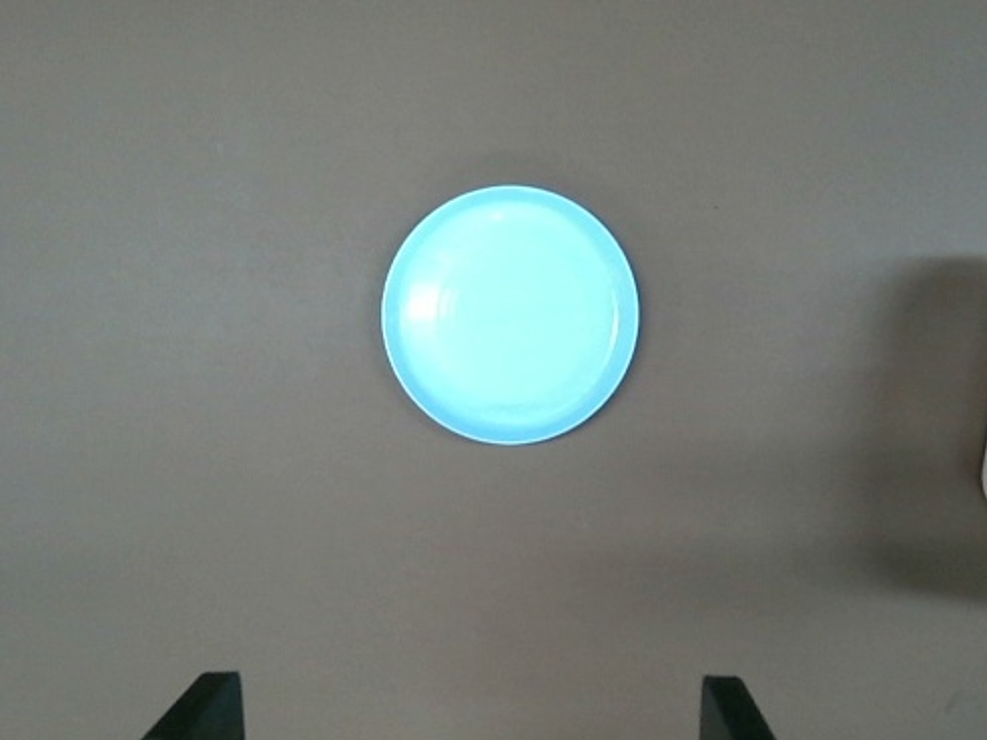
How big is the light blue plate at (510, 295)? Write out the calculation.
True size ≈ 18.6 cm
Edges: (419, 405), (601, 224)
Apparent size = √((601 - 419)² + (405 - 224)²) = 257 px
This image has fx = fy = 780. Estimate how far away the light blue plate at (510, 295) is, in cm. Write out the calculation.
Distance = focal length · true size / apparent size = 780 · 18.6 / 257 = 56.5 cm
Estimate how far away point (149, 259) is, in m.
0.583
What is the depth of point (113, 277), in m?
0.585
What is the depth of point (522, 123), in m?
0.569
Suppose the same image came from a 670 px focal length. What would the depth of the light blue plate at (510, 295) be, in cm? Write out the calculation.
Distance = focal length · true size / apparent size = 670 · 18.6 / 257 = 48.5 cm
